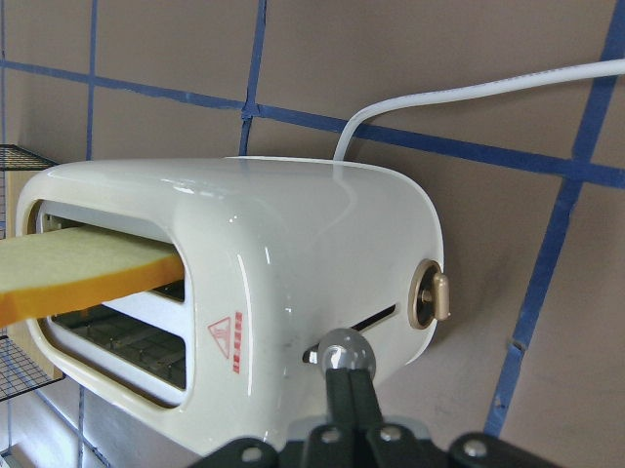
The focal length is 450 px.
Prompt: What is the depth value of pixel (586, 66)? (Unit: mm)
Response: roughly 228 millimeters

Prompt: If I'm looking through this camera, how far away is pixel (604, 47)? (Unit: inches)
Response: roughly 9 inches

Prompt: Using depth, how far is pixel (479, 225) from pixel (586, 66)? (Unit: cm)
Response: roughly 10 centimeters

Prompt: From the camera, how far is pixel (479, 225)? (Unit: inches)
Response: roughly 11 inches

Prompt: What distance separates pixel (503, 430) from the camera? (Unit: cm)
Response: roughly 28 centimeters

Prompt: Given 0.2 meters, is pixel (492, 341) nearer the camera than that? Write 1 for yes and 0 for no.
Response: 0

